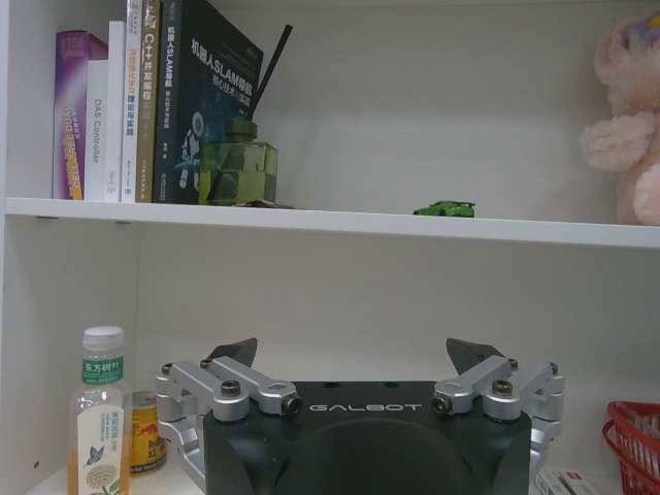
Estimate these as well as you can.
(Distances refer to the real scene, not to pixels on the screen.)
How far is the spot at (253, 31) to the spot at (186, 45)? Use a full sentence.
The segment joining the spot at (253, 31) and the spot at (186, 45) has a length of 200mm.
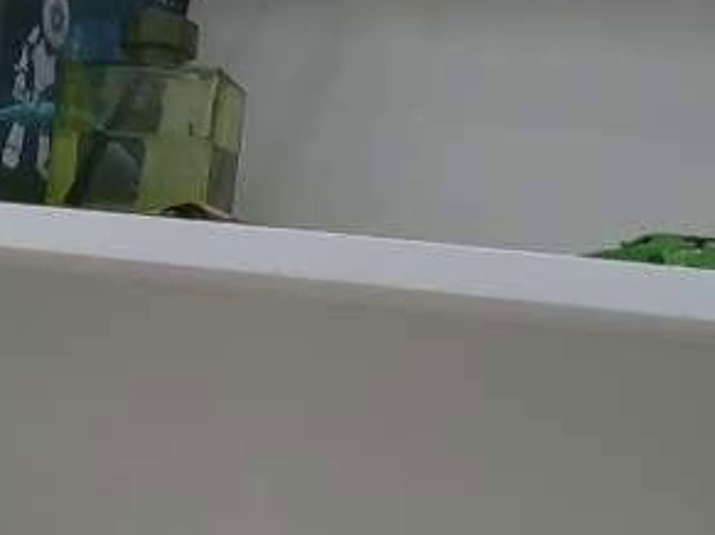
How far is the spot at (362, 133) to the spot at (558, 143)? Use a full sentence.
The segment joining the spot at (362, 133) and the spot at (558, 143) has a length of 118mm.
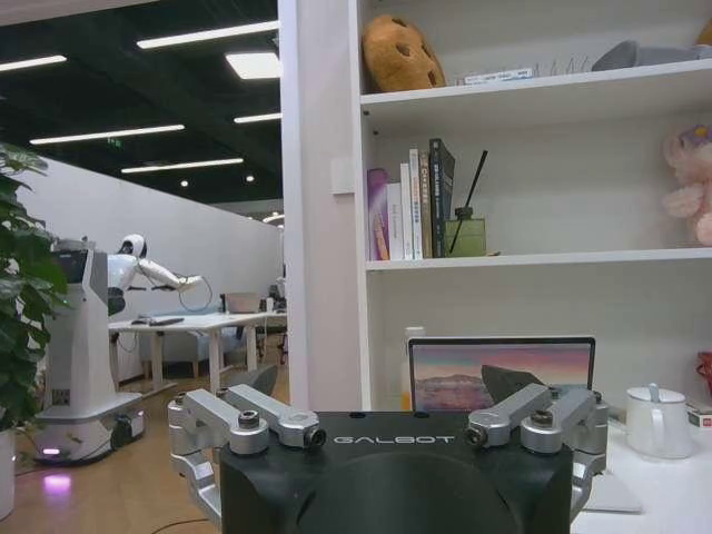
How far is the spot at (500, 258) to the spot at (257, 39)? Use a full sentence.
The segment joining the spot at (500, 258) and the spot at (257, 39) has a length of 5131mm.
